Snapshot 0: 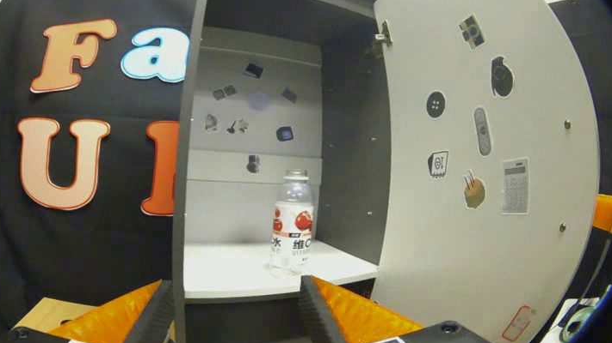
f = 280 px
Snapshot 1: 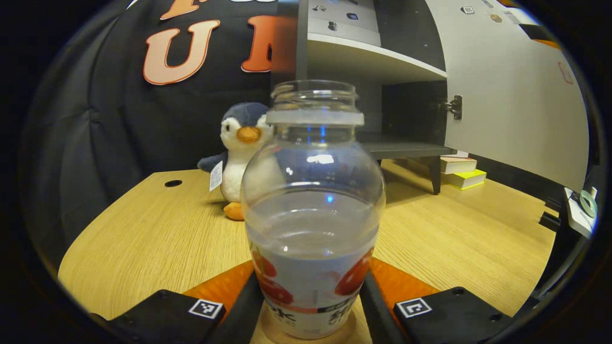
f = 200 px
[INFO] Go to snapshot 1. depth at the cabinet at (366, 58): 28 centimeters
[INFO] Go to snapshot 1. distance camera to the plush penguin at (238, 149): 31 centimeters
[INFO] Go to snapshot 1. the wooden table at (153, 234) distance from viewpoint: 24 centimeters
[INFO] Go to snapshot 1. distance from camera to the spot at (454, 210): 32 centimeters
